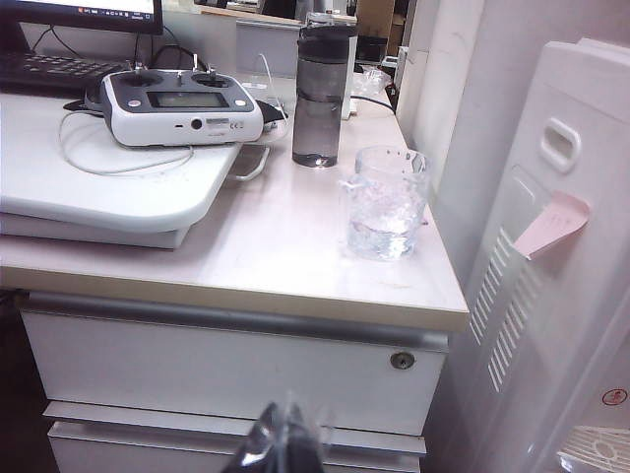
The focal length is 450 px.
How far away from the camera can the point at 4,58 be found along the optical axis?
686mm

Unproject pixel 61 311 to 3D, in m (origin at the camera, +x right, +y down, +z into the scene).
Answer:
(-0.247, 0.070, 0.425)

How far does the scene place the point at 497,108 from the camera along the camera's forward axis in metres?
0.601

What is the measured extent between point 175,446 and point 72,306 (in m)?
0.204

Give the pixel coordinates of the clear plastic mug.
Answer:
(384, 202)

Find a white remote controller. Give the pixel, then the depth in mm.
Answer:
(182, 103), 505 mm

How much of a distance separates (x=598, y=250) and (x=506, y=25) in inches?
12.44

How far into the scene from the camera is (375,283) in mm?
421

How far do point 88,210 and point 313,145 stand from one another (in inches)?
13.91

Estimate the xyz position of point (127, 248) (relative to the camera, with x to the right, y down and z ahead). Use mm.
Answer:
(-188, 11, 430)

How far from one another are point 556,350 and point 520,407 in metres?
0.105

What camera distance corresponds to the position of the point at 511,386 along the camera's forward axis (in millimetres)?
543

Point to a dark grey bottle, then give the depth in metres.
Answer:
(324, 94), 0.619 metres

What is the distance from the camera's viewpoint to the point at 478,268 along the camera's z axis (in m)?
0.675

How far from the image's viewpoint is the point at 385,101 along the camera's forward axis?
1.071 meters

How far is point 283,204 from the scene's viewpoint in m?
0.548

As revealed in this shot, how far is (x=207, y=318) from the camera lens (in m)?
0.423

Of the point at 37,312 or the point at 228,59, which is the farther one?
the point at 228,59
